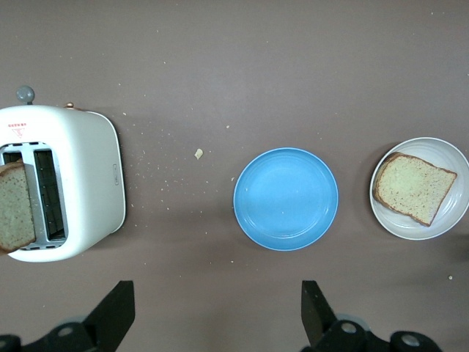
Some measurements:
(1) Does a 0.28 metres opening suffice to grasp the blue plate at <286, 199> across its width?
Solution: yes
(2) Kindly provide the distance between the blue plate at <286, 199> and the slice at <409, 186>. Report lengths in meters.
Solution: 0.233 metres
(3) If I'm looking through this camera, how far away is the toaster at <67, 146>? Report lengths in meters.
Solution: 0.383 metres
